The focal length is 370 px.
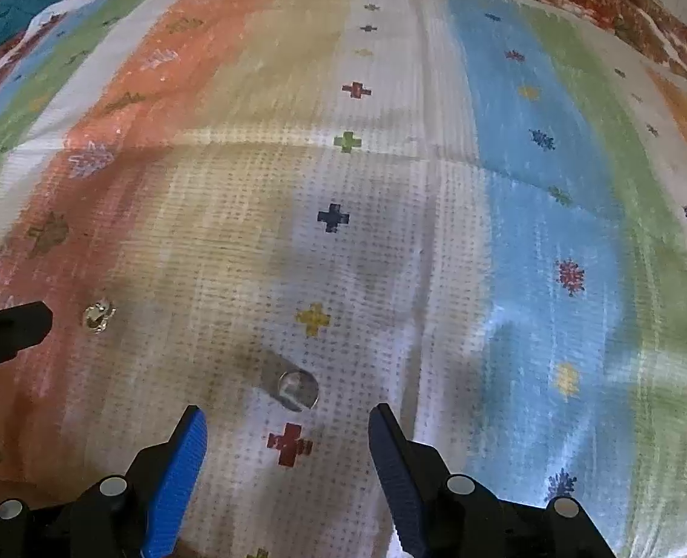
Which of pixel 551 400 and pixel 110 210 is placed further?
pixel 110 210

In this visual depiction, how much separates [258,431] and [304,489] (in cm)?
3.3

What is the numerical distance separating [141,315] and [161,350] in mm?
24

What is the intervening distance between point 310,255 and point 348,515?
4.91 inches

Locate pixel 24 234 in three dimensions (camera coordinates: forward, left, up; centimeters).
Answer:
(19.1, 22.2, 4.1)

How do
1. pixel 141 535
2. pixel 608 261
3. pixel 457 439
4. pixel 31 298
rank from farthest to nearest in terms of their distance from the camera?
pixel 608 261, pixel 31 298, pixel 457 439, pixel 141 535

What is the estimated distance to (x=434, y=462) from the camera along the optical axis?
0.088m

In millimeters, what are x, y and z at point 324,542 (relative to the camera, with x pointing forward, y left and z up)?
(127, 5, -109)

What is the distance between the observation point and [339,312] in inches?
6.90

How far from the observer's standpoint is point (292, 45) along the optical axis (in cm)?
27.5

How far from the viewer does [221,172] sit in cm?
21.1

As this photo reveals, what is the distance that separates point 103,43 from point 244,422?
1.450ft

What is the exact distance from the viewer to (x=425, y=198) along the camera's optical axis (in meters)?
0.202

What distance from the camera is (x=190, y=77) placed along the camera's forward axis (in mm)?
259

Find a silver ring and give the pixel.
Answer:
(295, 389)

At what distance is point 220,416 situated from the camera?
154mm

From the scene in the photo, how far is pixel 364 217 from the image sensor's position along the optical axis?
0.645 ft
